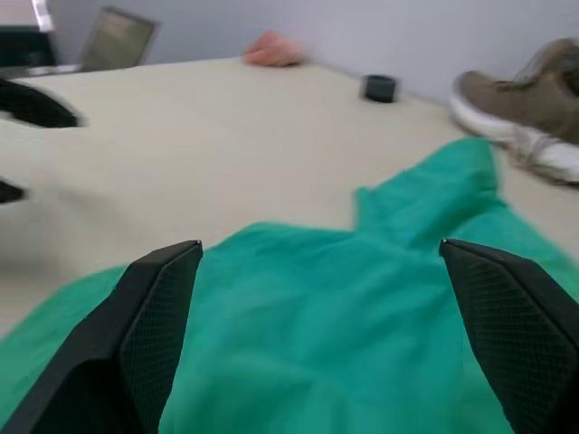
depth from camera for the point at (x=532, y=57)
52.1 centimetres or so.
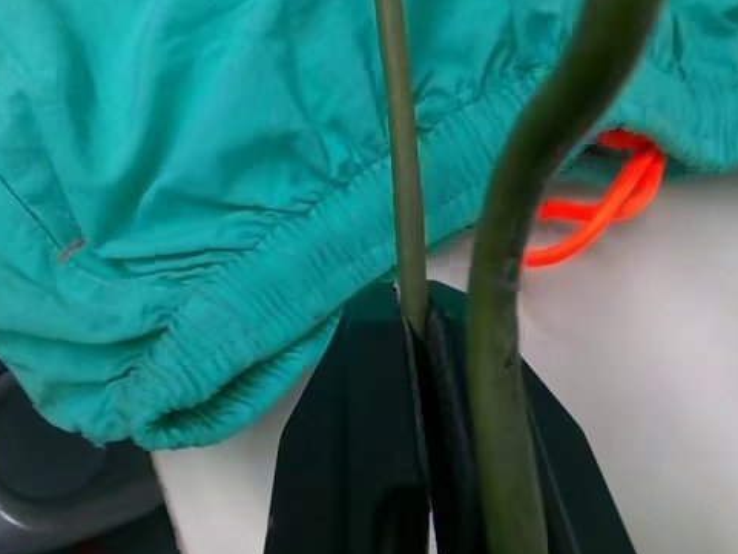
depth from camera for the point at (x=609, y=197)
14.0 centimetres or so.
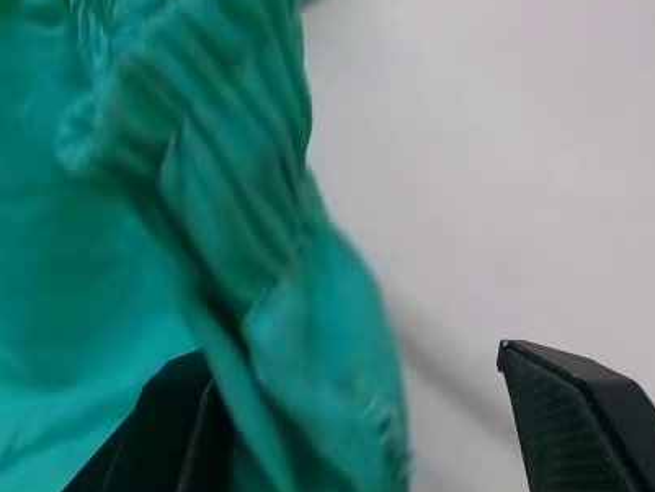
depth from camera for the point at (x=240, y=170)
6.8 centimetres or so.
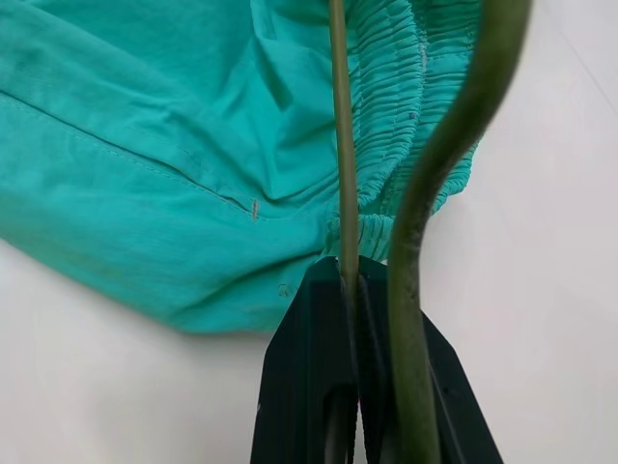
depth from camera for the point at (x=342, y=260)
8.6 centimetres or so.
